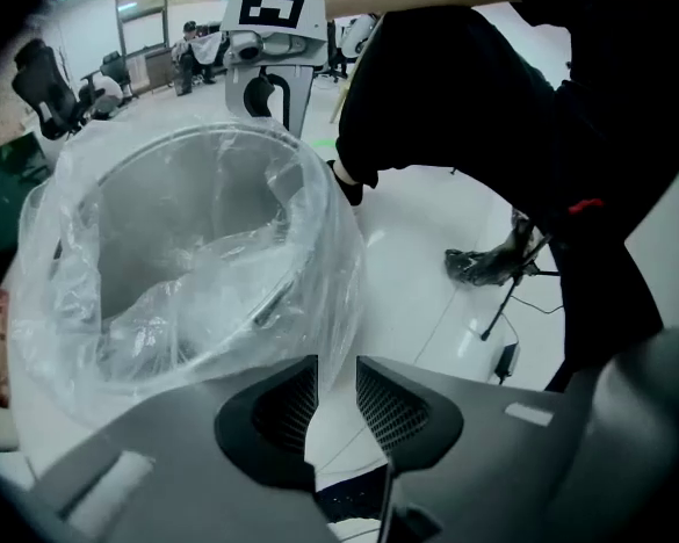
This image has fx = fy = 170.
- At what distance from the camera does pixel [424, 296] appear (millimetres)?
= 452
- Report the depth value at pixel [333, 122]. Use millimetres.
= 916
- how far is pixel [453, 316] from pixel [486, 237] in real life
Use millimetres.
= 504
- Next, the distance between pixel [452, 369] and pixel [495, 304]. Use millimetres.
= 320
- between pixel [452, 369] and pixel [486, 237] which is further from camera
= pixel [486, 237]
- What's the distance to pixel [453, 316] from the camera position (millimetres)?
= 443
